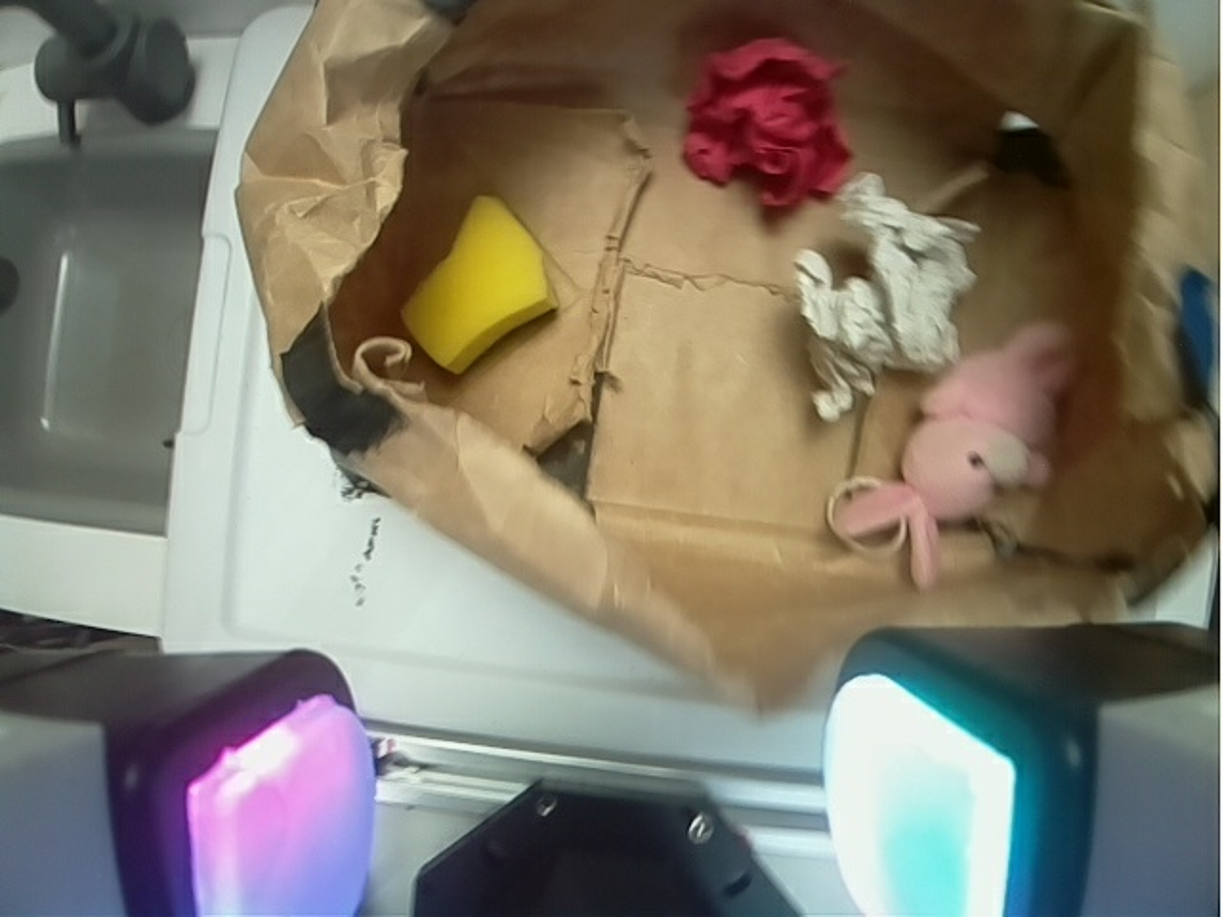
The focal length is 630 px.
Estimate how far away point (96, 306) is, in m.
0.299
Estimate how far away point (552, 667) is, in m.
0.250
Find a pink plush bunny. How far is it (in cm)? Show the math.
Pixel: (978, 444)
Edge pixels: (893, 530), (1070, 354)
Size in the image = √((1070 − 893)² + (530 − 354)²) = 250 px
Actual size ≈ 8.8 cm
Depth = focal length × actual size ÷ size in the image = 630 × 8.8 ÷ 250 = 22.2 cm
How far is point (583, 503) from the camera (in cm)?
24.2
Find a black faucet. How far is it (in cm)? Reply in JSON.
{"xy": [104, 52], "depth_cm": 23.5}
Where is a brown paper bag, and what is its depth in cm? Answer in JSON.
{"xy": [684, 535], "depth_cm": 24.0}
